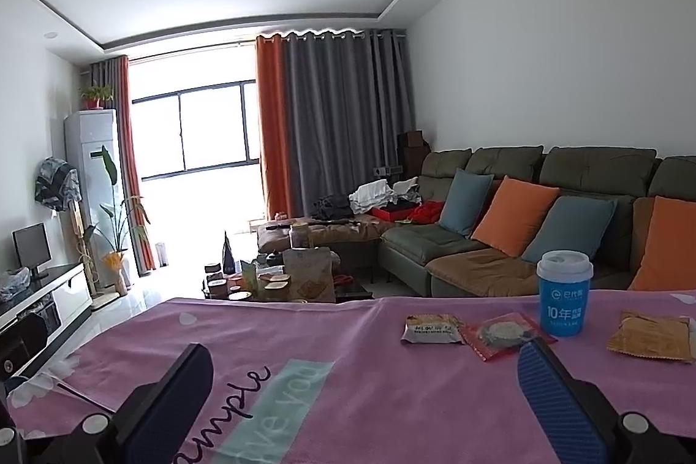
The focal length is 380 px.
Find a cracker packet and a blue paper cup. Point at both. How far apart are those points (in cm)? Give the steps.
Cracker packet: pixel (419, 327), depth: about 36.1 cm
Blue paper cup: pixel (562, 272), depth: about 31.6 cm
Difference in the image plane: about 14.2 cm
Depth difference = 36.1 - 31.6 = 4.5 cm
Total distance = sqrt(difference in the image plane^2 + depth difference^2) = sqrt(14.2^2 + 4.5^2) = 14.9 cm
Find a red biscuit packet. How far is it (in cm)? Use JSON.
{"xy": [498, 336], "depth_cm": 33.5}
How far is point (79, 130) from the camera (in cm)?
255.9
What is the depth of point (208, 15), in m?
2.746
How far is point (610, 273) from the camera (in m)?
1.245
